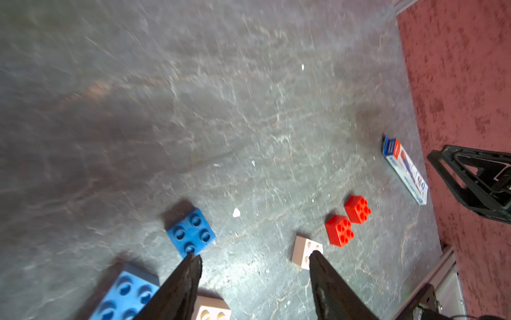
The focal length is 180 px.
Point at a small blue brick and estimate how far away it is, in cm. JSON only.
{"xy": [191, 232], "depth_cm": 16.0}
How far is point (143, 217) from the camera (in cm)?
16.0
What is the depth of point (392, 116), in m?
0.451
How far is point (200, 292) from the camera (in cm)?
17.6
